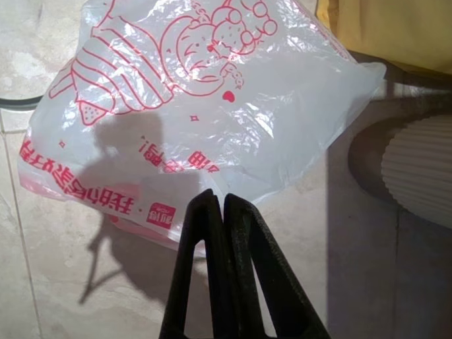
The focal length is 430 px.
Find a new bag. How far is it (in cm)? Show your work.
Pixel: (196, 103)
Edges: (75, 51), (313, 164)
Apparent span = √((313 - 75)² + (164 - 51)²) = 263 px
Actual span ≈ 33.4 cm
Distance from the camera = focal length × actual span / apparent span = 430 × 33.4 / 263 = 54.6 cm
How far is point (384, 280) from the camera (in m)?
0.755
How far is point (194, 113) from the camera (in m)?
0.520
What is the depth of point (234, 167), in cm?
53.5
